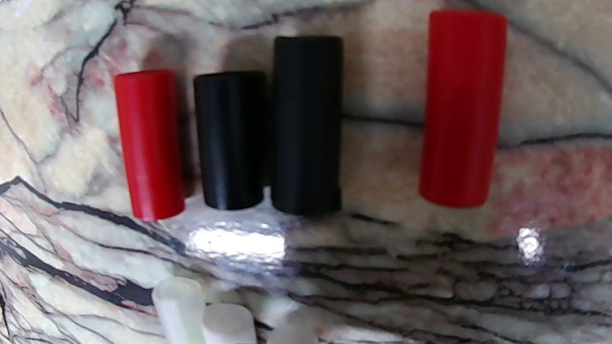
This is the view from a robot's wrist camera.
(1) Shove the white cap at (227,325) away from the red cap at (467,40): does it go right or left in this picture?
Solution: left
(2) Suppose the red cap at (467,40) slid a tiny bit left within the picture. Would its on-screen distance from the black cap at (308,64) grow?
Solution: no
(3) After a quarter turn clockwise of the image, which of the black cap at (308,64) or the white cap at (227,325) lies closer to the left edge?
Solution: the white cap
(4) If the red cap at (467,40) and the white cap at (227,325) were towed in a line straight toward the camera, would the red cap at (467,40) be in front?
Solution: yes
(5) Tearing strips off a print of this image starting at its bottom, which of the white cap at (227,325) or the red cap at (467,40) is torn away first?
Solution: the white cap
